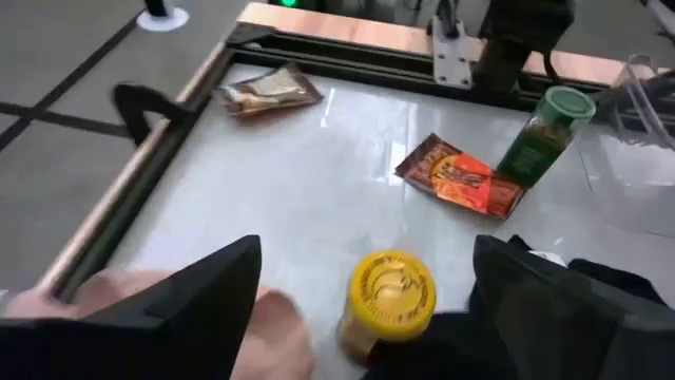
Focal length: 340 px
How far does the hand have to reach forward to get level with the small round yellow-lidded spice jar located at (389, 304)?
55 millimeters
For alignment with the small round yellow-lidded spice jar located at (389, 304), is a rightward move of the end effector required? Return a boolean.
true
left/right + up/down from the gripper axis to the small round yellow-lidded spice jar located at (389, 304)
right by 16 millimeters, down by 63 millimeters
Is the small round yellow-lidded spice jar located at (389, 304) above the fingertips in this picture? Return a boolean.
false
